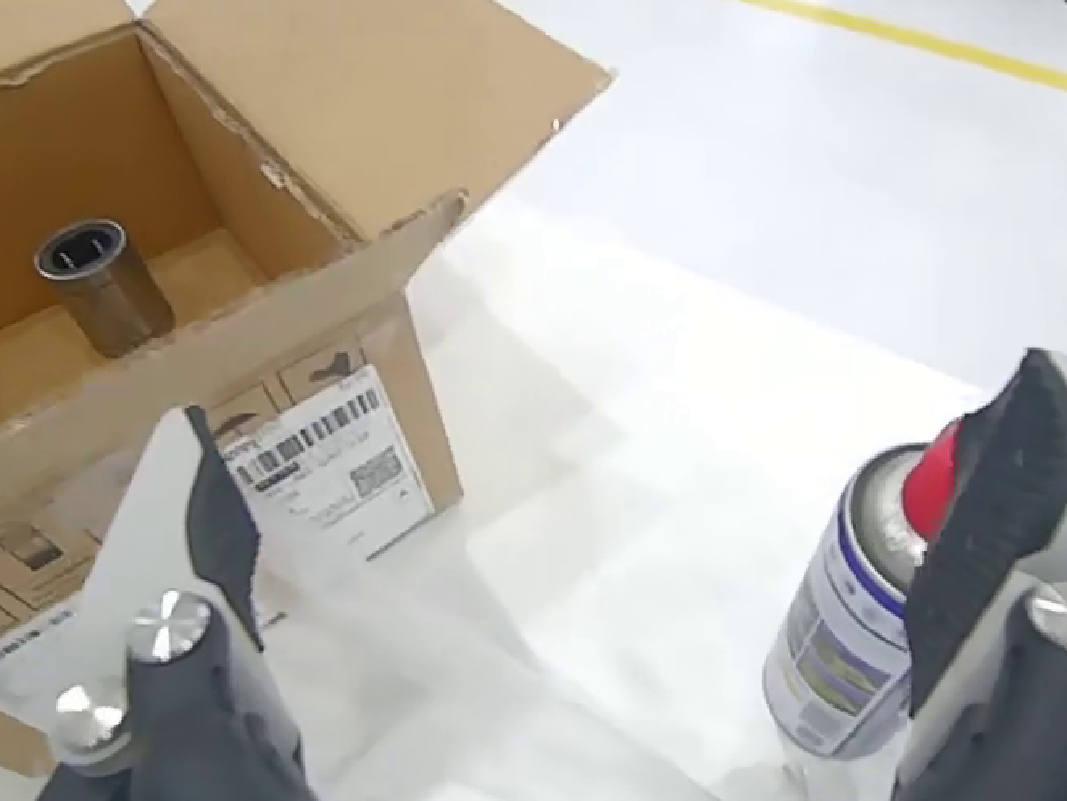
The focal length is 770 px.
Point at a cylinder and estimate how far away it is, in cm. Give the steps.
Location: (102, 287)
Opposite edges: (69, 309), (144, 262)
Size in pixels = √((144 - 69)² + (309 - 262)²) = 89 px
Physical size ≈ 4.8 cm
Depth = focal length × physical size / size in pixels = 770 × 4.8 / 89 = 41.5 cm
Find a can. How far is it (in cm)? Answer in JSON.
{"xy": [845, 624], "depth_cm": 25.6}
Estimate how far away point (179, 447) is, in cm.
10.4
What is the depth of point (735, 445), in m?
0.45
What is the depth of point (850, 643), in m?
0.26
